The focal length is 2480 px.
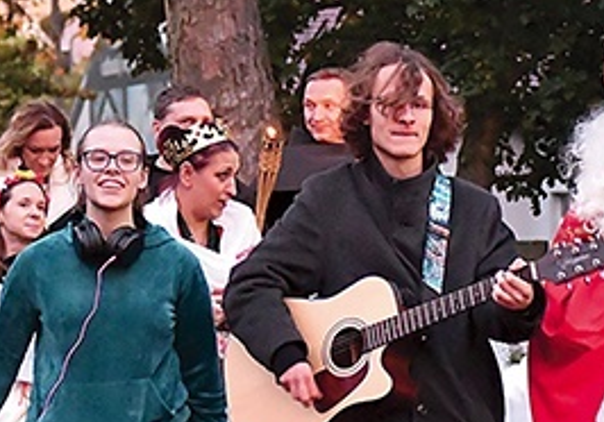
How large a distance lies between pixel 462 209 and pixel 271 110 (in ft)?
21.4

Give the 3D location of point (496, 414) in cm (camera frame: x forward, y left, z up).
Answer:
(622, -49, -51)

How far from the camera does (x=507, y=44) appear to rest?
15077 millimetres

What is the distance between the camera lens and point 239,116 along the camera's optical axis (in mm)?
12591

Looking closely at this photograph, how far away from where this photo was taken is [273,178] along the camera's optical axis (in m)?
8.72

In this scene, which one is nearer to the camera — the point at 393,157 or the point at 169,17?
the point at 393,157

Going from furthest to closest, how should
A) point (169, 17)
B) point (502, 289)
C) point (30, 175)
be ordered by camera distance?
1. point (169, 17)
2. point (30, 175)
3. point (502, 289)

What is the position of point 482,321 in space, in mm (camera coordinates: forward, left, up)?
(6067, -443, -270)

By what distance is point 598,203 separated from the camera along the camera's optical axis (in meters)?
6.31

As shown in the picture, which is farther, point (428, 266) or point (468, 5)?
point (468, 5)

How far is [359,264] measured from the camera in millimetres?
6276

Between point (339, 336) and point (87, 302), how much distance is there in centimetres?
69

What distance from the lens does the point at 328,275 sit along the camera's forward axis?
20.8ft

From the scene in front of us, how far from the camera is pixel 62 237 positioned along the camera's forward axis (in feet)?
21.5

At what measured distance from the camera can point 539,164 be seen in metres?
16.2

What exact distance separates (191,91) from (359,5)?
28.0 ft

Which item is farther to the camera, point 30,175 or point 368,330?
point 30,175

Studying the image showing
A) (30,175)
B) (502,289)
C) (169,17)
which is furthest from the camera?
(169,17)

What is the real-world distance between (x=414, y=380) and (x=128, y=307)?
0.81 metres

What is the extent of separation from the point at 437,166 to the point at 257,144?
20.3 feet

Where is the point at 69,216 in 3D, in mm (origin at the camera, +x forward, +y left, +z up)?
(6928, 651, -16)

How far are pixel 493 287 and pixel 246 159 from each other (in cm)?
652

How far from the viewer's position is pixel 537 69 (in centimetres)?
1530
